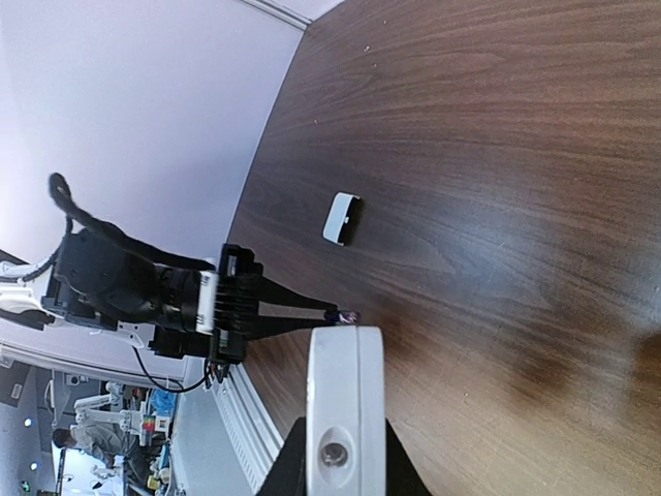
The photo places the spot at x=564, y=114 at a depth of 0.194 m.
From where the picture was taken, the spot at x=122, y=241 is about 0.215 m away.
Of the two, the spot at x=497, y=117 and the spot at x=86, y=341, the farther is the spot at x=86, y=341.
Along the camera's viewing axis, the spot at x=135, y=207 is 0.709 m out.
